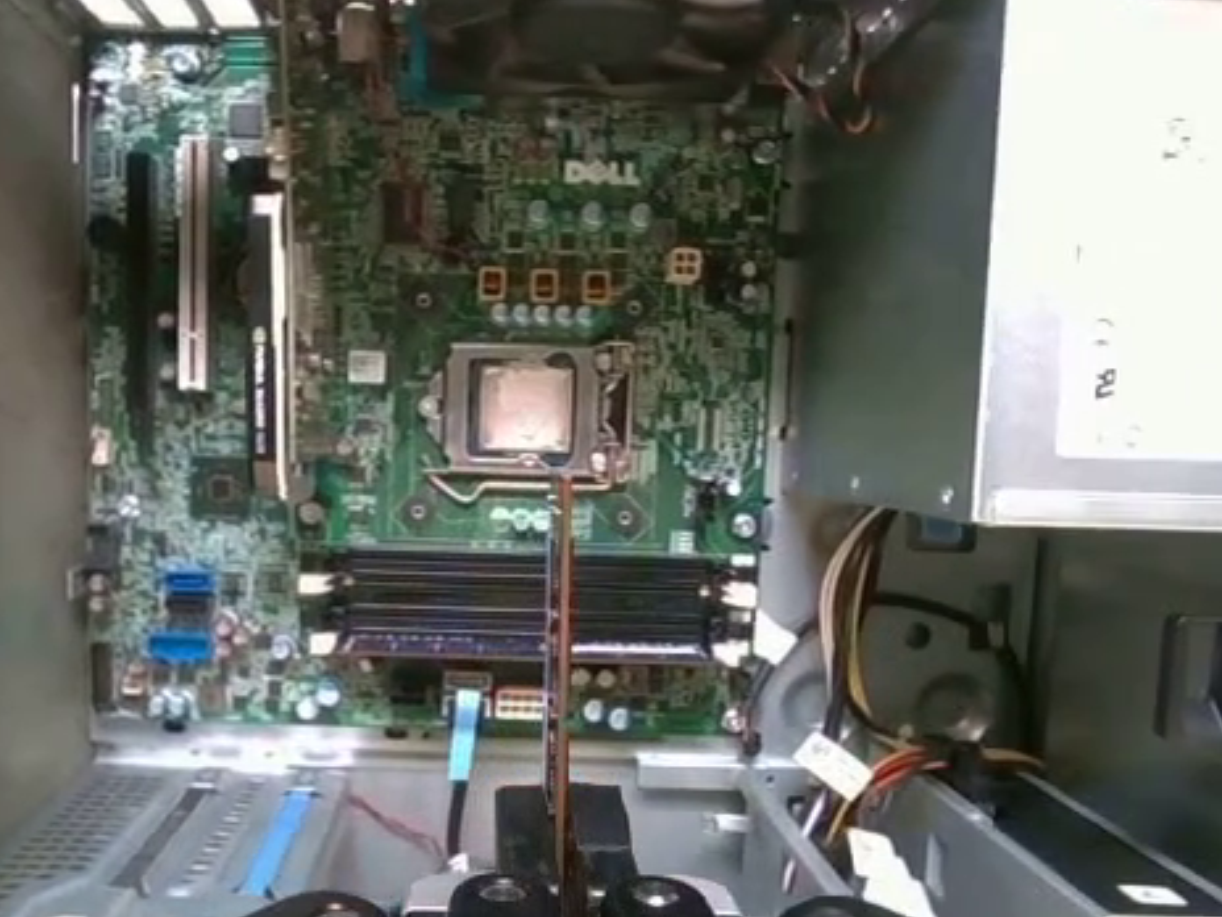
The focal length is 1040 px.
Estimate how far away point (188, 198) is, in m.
0.35
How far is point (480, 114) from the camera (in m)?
0.37
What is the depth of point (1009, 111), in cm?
22.7
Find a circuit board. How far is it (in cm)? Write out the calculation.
Position in the image: (530, 301)
Edges: (90, 364), (767, 378)
Size in the image = sqrt((767 - 90)^2 + (378 - 364)^2) = 677 px
Actual size: about 24.4 cm
Distance = focal length * actual size / size in the image = 1040 * 24.4 / 677 = 37.5 cm
